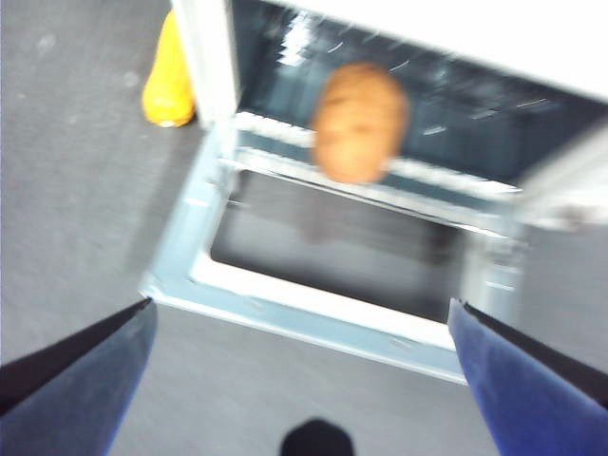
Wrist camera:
What's the depth of the small yellow lumpy ball near [168, 85] in this frame? Report lengths in centimetres. Round it. roughly 37 centimetres
What's the depth of the cream-white oven near [204, 57] in this frame? Report lengths in centimetres. Round it. roughly 28 centimetres
What's the depth of the orange-brown potato near [360, 120] in this frame? Report lengths in centimetres. Round it. roughly 28 centimetres
What's the depth of the point at [188, 221] in this frame? Report lengths in centimetres. Round it. roughly 35 centimetres
